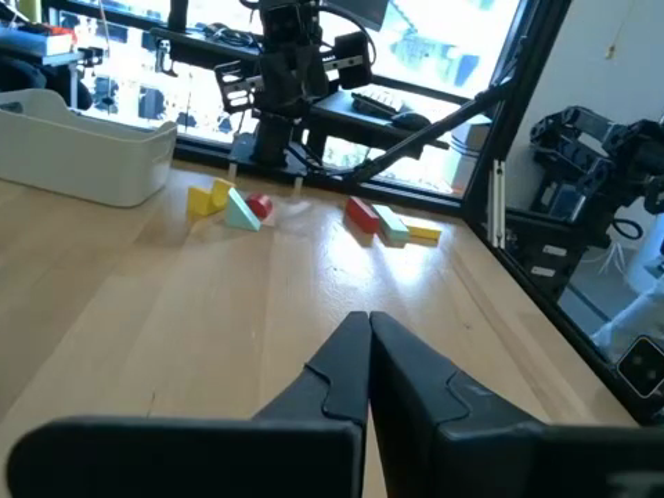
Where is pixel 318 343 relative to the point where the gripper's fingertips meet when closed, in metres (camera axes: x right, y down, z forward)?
(-0.019, 0.062, 0.278)

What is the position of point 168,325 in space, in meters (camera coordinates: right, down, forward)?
(-0.133, 0.062, 0.358)

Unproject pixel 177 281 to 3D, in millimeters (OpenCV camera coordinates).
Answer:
(-146, 31, 419)

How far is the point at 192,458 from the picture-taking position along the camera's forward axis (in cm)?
3.5

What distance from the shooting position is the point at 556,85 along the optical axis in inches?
129.45

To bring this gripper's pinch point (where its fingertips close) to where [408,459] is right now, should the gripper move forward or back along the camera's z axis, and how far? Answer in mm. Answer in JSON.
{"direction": "back", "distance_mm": 42}

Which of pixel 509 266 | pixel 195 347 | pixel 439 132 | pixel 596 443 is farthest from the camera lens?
pixel 439 132

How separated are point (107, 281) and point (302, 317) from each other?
6.98 inches

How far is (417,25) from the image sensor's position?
3.25 meters

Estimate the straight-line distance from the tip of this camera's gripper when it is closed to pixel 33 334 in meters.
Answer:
0.30

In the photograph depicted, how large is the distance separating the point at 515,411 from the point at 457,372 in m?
0.01

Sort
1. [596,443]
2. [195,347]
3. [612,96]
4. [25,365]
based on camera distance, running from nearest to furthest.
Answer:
[596,443]
[25,365]
[195,347]
[612,96]

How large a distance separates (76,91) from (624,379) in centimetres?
243.2

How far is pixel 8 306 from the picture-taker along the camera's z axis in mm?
331

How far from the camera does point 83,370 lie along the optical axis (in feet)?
0.97

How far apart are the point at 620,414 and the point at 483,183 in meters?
0.48

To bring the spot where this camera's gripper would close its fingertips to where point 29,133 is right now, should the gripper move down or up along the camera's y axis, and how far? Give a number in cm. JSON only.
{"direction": "up", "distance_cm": 14.6}

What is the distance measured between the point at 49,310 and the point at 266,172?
17.47 inches

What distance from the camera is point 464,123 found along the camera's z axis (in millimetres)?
795

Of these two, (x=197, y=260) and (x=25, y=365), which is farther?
(x=197, y=260)

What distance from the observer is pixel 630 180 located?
80.6 centimetres

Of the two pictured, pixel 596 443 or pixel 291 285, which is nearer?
pixel 596 443

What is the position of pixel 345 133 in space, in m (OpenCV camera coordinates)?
(0.033, -0.295, 1.149)

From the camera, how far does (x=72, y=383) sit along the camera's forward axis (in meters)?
0.28

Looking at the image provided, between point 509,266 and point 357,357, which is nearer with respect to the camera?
point 357,357

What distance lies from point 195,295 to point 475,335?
28.3 cm

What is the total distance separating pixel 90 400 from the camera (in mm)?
276
